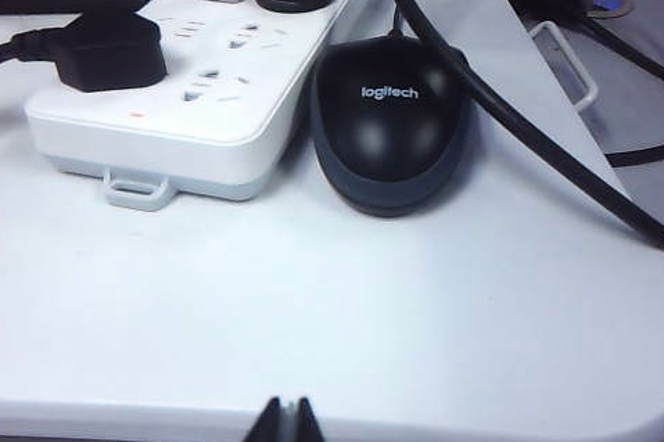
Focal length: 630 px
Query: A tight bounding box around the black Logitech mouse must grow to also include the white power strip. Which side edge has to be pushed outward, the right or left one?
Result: left
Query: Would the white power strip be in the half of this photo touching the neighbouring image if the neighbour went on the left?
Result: yes
